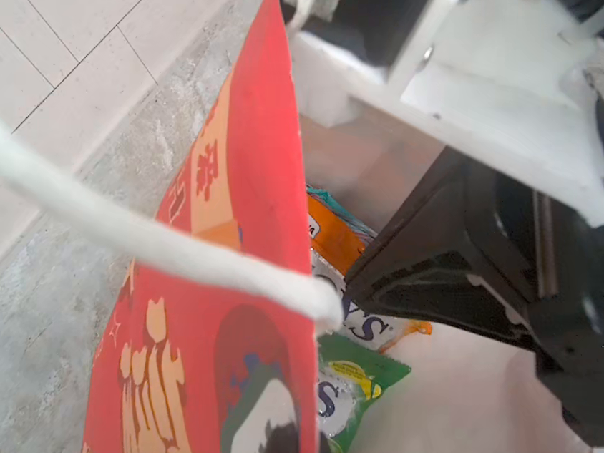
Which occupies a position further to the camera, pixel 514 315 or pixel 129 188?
pixel 129 188

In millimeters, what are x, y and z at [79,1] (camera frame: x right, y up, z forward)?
(-242, 229, 492)

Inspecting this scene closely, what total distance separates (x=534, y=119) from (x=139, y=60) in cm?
55.8

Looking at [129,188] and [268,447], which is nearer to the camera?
[268,447]

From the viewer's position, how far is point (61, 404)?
0.40m

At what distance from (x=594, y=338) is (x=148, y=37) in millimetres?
581

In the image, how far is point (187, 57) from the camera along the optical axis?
1.866 ft

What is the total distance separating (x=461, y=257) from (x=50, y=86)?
0.51m

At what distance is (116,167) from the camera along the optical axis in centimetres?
50.8

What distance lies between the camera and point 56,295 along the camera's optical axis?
450mm

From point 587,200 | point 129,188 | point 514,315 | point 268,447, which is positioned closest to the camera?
point 268,447

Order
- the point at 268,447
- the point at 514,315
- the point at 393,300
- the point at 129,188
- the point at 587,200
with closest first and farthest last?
the point at 268,447, the point at 587,200, the point at 514,315, the point at 393,300, the point at 129,188

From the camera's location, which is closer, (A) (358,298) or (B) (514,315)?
(B) (514,315)

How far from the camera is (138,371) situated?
0.15m

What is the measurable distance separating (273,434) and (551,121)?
9.2cm

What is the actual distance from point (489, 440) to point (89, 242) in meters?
0.38

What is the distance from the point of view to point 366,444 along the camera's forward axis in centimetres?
32.8

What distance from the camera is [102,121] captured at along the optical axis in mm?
560

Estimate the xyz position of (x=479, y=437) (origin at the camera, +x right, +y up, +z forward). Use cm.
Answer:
(10.9, -12.0, 31.3)

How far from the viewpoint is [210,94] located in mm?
525

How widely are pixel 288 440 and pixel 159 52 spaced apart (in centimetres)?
59.3

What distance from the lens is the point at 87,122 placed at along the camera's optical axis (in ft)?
1.84

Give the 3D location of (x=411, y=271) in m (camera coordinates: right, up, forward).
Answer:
(0.036, -0.014, 0.164)
